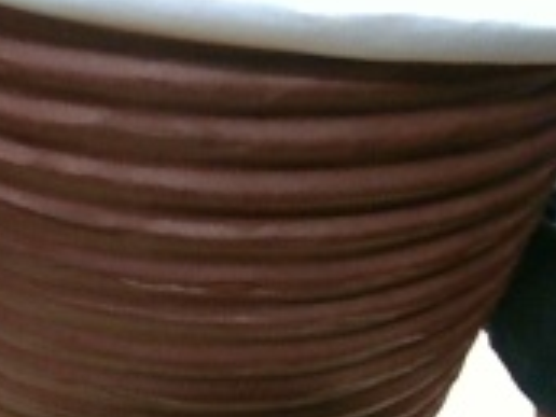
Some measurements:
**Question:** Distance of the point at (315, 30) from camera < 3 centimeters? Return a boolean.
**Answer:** False

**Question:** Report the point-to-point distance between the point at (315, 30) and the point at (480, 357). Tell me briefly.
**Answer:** I get 35.0 centimeters.

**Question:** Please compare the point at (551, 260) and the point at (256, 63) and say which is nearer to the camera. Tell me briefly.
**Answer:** The point at (256, 63), it seems.

